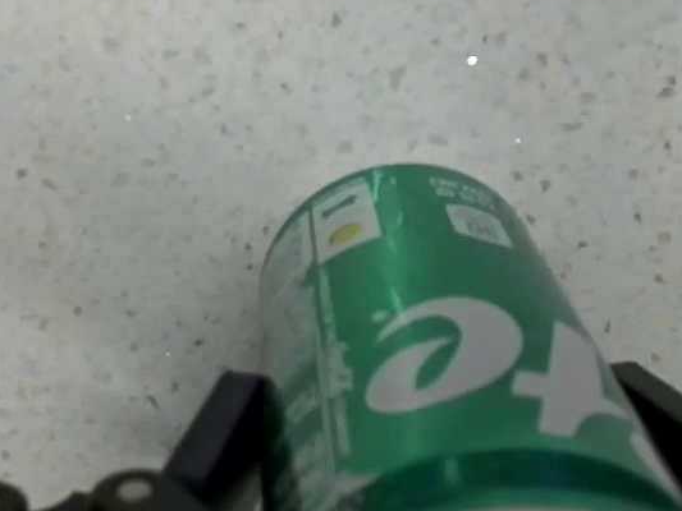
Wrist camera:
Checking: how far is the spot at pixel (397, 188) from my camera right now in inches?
Approximately 6.9 inches.
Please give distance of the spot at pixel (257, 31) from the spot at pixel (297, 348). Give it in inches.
Around 2.6 inches, point to point.
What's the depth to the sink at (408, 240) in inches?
I don't see any sink in this image.
